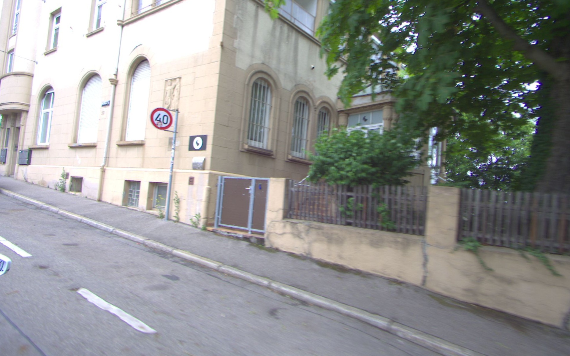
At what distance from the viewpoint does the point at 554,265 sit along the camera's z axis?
390cm

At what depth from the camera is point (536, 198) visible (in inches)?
166

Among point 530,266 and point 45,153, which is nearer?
point 530,266

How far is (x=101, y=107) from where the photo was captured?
10.7 m

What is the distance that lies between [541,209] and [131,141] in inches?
420

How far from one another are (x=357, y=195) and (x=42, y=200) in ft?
33.3

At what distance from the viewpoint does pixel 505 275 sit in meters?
4.18

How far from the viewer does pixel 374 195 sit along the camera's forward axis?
5.27 metres

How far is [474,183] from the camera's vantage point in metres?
5.41

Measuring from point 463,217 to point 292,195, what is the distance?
3272 millimetres

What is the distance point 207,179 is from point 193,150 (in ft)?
3.30

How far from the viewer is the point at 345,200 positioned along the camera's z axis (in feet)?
18.7

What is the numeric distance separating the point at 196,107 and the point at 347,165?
4745mm

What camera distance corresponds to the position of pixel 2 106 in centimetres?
1450

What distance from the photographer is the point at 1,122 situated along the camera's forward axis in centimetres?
1740

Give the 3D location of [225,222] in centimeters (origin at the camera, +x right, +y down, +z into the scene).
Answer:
(-155, 89, 742)

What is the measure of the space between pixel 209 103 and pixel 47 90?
424 inches

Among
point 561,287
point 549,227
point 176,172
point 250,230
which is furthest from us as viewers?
point 176,172

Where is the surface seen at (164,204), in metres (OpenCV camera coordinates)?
(-3.55, 0.52, 8.52)

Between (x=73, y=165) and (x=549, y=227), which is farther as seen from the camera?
(x=73, y=165)

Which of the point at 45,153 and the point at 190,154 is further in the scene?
the point at 45,153

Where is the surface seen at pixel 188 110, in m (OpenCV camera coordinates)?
(-2.74, -2.03, 8.20)

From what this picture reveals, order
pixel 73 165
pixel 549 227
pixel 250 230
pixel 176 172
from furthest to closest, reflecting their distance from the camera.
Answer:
pixel 73 165 > pixel 176 172 > pixel 250 230 > pixel 549 227
